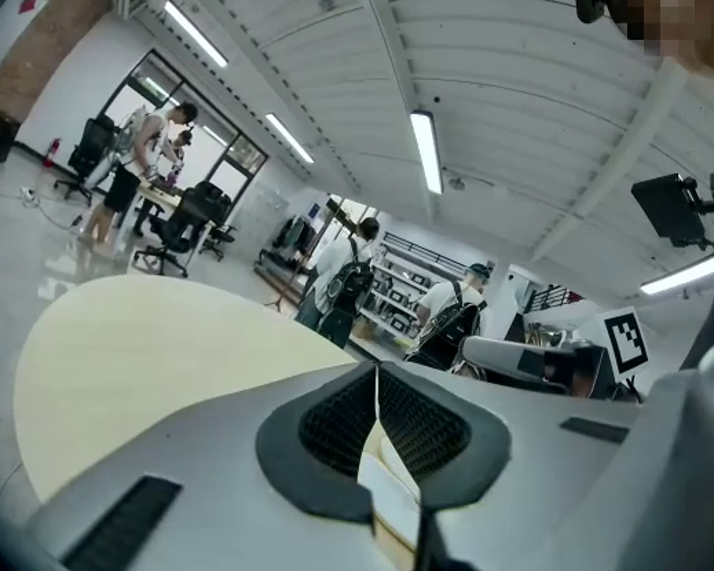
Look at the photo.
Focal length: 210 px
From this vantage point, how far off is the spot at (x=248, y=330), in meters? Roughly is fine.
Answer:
0.66 m
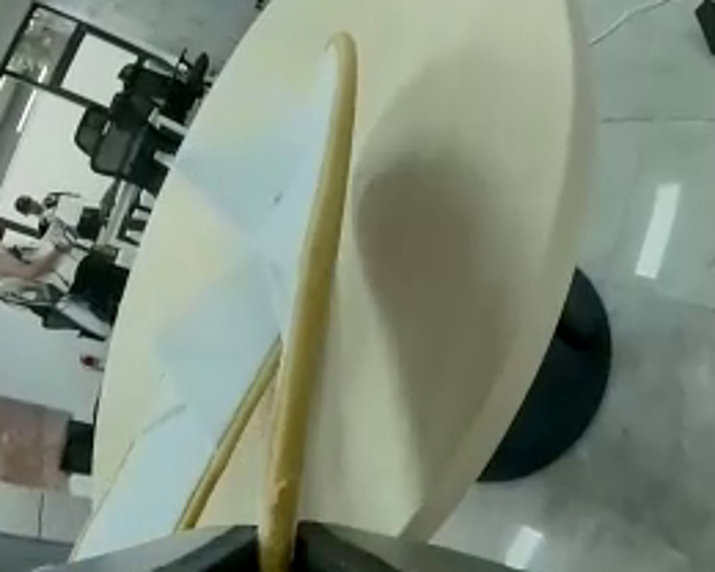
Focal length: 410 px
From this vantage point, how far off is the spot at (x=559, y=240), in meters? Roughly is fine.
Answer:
0.17 m
